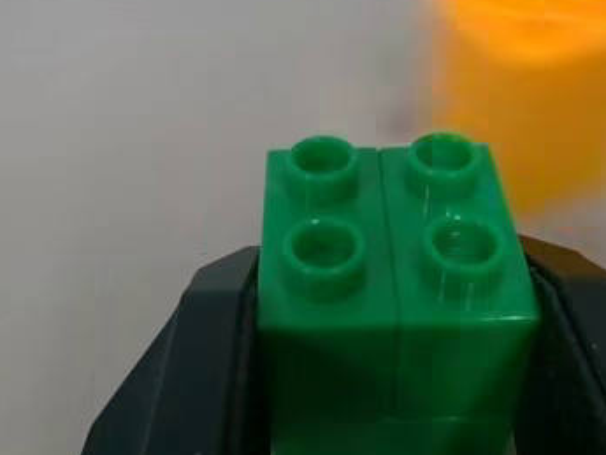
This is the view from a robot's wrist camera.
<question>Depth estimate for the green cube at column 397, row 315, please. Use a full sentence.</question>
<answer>The green cube at column 397, row 315 has a depth from the camera of 7.5 centimetres.</answer>
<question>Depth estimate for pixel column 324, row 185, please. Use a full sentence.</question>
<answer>Pixel column 324, row 185 has a depth from the camera of 8.7 centimetres.</answer>
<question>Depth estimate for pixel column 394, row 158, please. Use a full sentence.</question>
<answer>Pixel column 394, row 158 has a depth from the camera of 9.6 centimetres.</answer>
